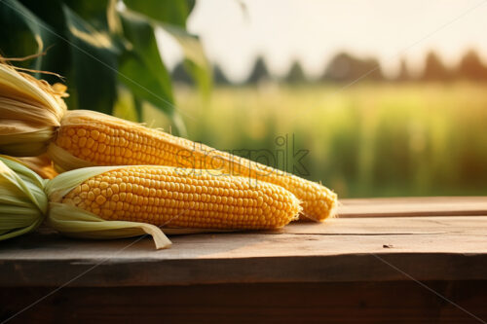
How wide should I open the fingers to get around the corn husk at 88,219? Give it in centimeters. 4.7
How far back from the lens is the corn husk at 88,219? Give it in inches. 12.8
